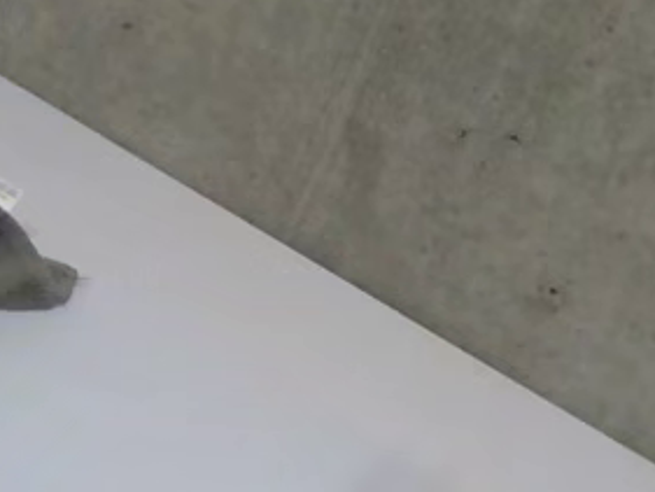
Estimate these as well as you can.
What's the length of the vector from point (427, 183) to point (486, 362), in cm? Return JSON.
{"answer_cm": 14.6}
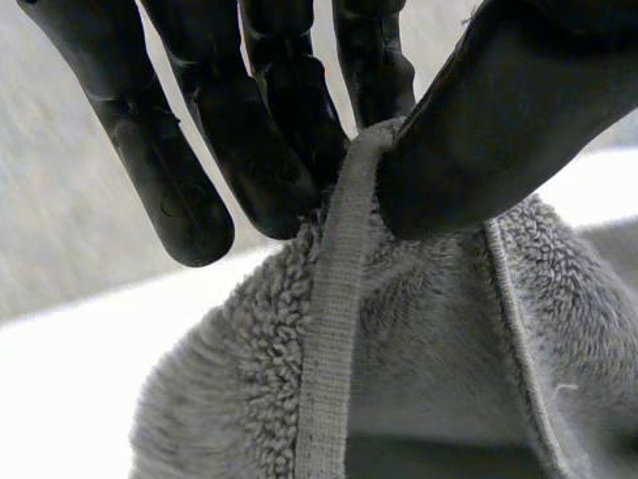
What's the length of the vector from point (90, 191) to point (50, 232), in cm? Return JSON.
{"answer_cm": 6.3}
